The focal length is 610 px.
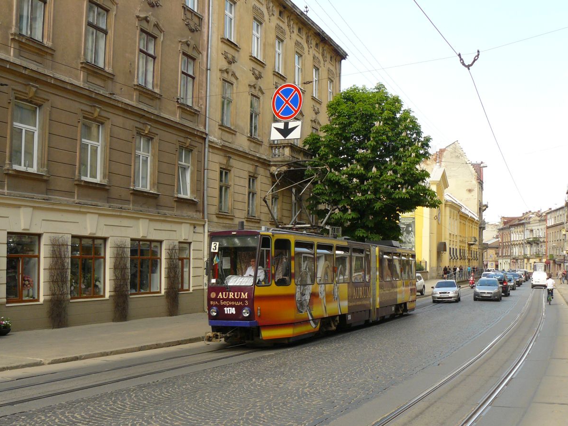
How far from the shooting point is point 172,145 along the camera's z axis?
2311cm

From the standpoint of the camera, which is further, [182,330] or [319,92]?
[319,92]

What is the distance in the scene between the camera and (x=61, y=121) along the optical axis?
695 inches

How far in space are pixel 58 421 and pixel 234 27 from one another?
23.1 meters

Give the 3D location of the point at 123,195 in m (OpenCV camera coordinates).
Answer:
(-5.36, -0.59, 20.30)

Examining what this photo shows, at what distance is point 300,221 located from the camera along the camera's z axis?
1347 inches

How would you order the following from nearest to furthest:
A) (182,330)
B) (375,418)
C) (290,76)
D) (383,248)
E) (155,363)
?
1. (375,418)
2. (155,363)
3. (182,330)
4. (383,248)
5. (290,76)

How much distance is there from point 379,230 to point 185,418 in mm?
24691

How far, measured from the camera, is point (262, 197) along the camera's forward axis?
1175 inches

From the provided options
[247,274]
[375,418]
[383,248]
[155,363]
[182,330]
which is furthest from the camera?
[383,248]

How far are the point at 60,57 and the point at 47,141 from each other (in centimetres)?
257

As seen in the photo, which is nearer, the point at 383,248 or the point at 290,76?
the point at 383,248

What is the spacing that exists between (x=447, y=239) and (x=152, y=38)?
57440 mm

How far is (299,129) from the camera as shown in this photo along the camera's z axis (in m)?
27.3

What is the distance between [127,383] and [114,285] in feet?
33.9

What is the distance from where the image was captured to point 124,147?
20.4m

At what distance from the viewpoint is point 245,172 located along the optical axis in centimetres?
2799

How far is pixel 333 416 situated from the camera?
765 cm

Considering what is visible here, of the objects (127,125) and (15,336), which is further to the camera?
(127,125)

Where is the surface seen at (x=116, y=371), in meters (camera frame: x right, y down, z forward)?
(-2.99, 2.83, 10.87)

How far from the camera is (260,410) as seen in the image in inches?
308

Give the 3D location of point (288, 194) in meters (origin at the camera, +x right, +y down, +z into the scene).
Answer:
(0.23, -0.97, 32.44)

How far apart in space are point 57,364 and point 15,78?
8267 millimetres
